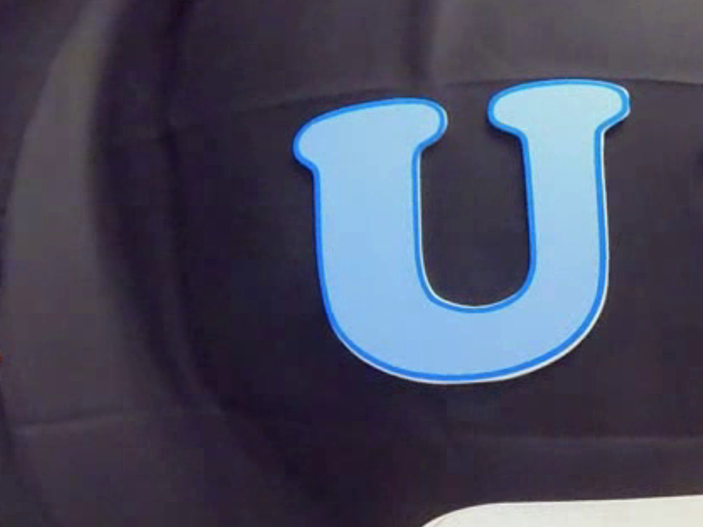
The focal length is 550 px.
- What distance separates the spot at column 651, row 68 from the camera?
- 41.5 cm
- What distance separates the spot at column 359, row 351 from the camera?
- 52.9 cm
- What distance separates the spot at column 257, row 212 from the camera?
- 57.6 cm
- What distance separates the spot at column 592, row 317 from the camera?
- 43.2 cm
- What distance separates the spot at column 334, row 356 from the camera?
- 54.9 cm
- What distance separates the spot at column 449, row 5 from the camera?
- 50.0 cm
